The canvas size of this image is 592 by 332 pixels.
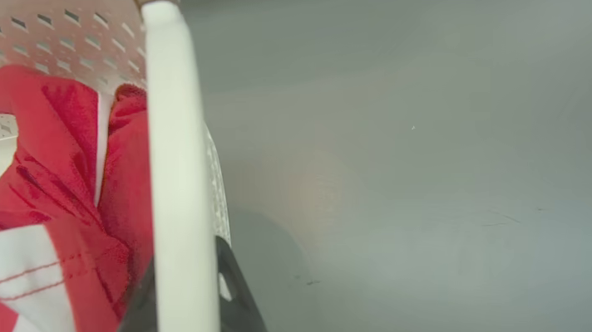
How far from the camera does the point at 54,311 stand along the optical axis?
0.10m

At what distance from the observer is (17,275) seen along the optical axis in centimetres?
9.7

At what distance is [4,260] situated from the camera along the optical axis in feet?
0.32

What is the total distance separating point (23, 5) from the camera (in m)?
0.16

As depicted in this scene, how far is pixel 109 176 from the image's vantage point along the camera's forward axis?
15.1cm

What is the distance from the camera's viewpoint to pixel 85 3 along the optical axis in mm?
161

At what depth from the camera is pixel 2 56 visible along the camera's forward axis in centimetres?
18.4

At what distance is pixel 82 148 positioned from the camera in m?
0.15

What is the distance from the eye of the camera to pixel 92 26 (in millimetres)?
170
